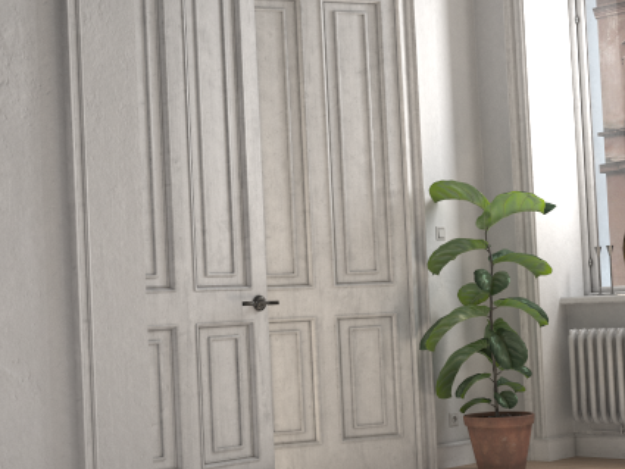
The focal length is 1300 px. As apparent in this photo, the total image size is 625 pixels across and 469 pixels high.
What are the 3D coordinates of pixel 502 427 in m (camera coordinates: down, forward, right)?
(1.04, 7.03, 1.02)

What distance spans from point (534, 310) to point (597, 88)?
1585 mm

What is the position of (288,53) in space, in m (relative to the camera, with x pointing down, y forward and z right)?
(-1.00, 7.22, -0.13)

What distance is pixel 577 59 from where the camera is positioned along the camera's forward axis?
26.2ft

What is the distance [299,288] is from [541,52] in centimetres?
210

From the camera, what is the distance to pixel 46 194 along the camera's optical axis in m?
5.70

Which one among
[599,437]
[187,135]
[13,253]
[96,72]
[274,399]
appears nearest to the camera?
[13,253]

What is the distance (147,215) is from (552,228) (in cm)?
272

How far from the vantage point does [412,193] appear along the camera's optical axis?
24.4 feet

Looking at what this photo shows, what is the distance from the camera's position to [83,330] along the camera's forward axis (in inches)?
228

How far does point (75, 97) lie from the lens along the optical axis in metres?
5.85

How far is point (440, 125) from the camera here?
7652 millimetres

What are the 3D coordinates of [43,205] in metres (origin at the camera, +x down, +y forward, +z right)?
(-0.13, 5.69, -1.18)

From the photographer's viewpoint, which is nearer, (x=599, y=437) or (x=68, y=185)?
(x=68, y=185)

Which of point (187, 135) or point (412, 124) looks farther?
point (412, 124)

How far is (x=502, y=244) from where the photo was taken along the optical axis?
7.79 m

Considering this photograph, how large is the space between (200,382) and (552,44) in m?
3.15

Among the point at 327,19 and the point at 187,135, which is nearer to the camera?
the point at 187,135

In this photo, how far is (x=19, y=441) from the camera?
5520 mm

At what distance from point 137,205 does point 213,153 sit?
0.58 metres

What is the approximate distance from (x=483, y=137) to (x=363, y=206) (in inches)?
40.7

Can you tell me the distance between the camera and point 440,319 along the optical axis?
7297 mm

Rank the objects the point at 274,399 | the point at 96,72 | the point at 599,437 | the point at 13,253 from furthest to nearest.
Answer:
the point at 599,437 > the point at 274,399 > the point at 96,72 > the point at 13,253
